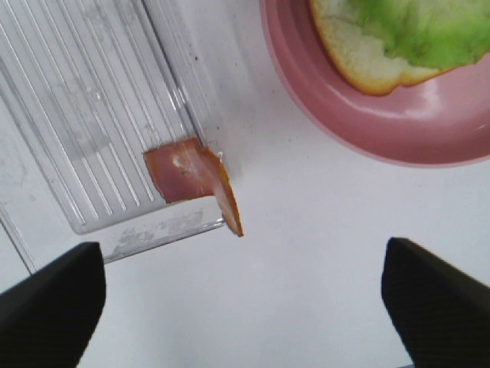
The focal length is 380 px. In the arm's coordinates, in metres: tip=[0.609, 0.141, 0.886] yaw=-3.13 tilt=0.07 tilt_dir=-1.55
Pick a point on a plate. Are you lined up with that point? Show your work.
Plate: pixel (431, 123)
Spot straight below the gripper: (240, 149)
Error right in the picture ≈ 0.125 m
Error up in the picture ≈ 0.024 m
Picture right, in the arm's axes = (cos(yaw), sin(yaw)) = (cos(-3.13), sin(-3.13)) = (-1.000, -0.012)
Picture up, in the arm's axes = (-sin(yaw), cos(yaw)) = (0.012, -1.000)
Move = error right × picture right + error up × picture up = 0.125 × (-1.000, -0.012) + 0.024 × (0.012, -1.000) = (-0.125, -0.026) m
New position = tip + move = (0.609, 0.141) + (-0.125, -0.026) = (0.484, 0.115) m
Length of the move = √((-0.125)² + (-0.026)²) = 0.128 m
Lined up (within 0.02 m)? 0.128 ≥ 0.02, so no
